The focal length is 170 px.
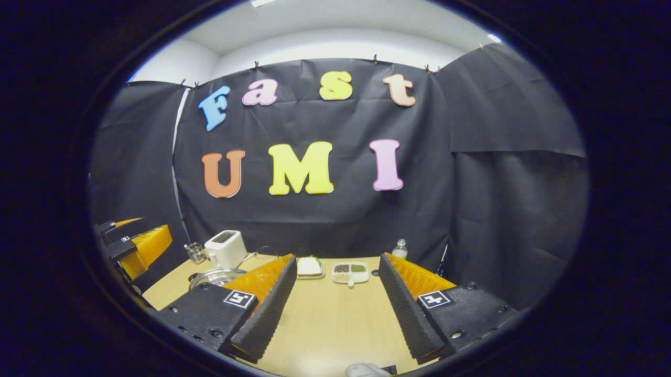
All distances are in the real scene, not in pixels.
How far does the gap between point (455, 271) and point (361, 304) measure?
705mm

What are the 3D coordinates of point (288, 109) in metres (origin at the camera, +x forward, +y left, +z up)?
(0.857, 0.288, 0.561)

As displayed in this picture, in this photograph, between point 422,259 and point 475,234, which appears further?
point 422,259

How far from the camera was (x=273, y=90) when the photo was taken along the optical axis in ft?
2.762

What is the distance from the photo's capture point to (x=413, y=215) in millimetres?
908

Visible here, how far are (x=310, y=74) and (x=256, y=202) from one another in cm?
98.6

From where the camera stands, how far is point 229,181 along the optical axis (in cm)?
83.4

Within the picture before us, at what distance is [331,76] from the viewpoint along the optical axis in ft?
2.737

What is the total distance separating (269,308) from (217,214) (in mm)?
1034

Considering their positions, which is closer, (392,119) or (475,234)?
(475,234)

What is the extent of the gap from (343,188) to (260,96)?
0.871 meters

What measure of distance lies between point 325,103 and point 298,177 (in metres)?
0.525

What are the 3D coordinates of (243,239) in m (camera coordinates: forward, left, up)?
(0.880, 0.569, -0.324)

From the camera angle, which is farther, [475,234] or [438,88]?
[438,88]

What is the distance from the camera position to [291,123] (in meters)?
0.869

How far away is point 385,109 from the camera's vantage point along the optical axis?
2.774ft

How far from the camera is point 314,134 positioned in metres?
0.883

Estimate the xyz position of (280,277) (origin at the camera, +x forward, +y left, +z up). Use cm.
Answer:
(10.3, 4.0, -6.9)

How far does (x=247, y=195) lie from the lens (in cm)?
87.0

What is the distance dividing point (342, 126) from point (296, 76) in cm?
53.3

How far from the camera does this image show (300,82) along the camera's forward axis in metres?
0.834
